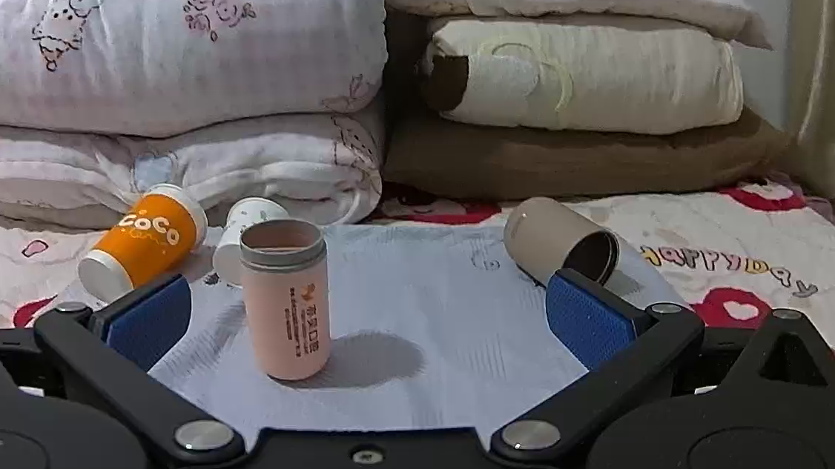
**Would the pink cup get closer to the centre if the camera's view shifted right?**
no

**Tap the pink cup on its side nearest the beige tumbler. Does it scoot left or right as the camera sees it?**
left

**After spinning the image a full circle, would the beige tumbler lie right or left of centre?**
right

